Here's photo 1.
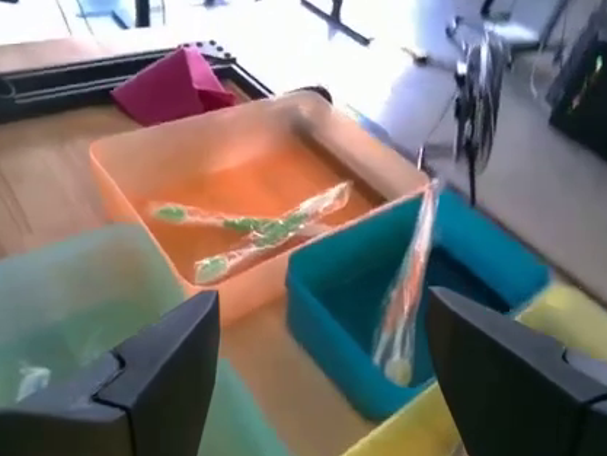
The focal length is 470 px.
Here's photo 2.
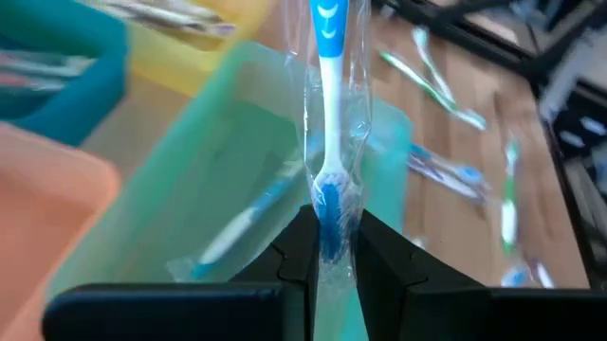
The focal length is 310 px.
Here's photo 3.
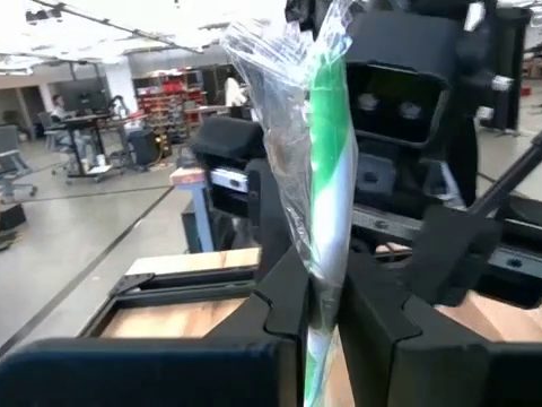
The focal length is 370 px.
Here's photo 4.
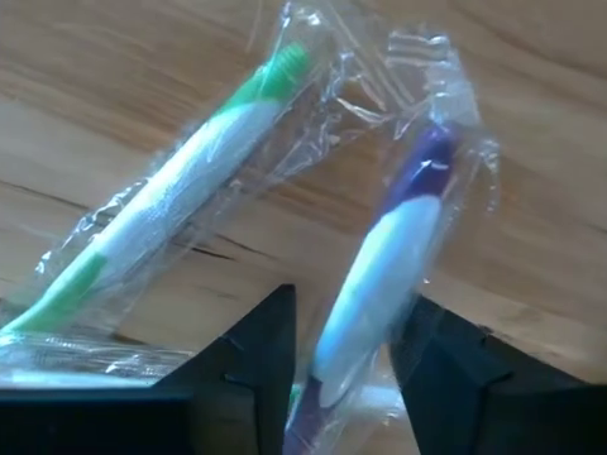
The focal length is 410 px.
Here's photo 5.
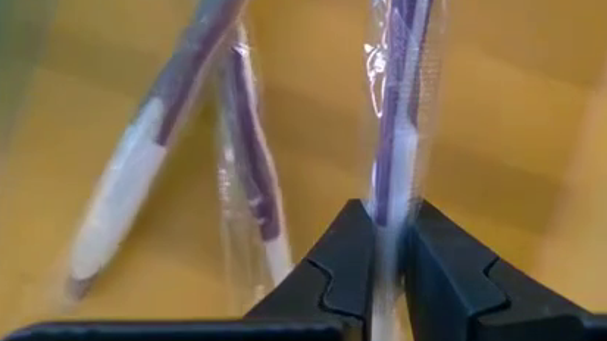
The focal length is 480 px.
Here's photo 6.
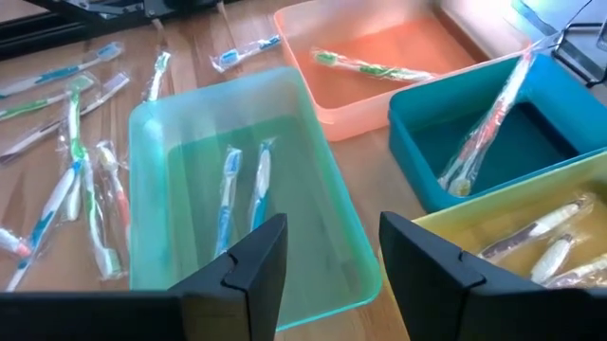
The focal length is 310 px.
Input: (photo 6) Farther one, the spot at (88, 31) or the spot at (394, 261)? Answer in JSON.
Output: {"result": "spot at (88, 31)"}
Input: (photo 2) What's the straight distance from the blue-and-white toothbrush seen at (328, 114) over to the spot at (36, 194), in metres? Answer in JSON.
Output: {"result_m": 0.25}
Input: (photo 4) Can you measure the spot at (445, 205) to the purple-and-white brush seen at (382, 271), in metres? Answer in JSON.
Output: {"result_m": 0.02}
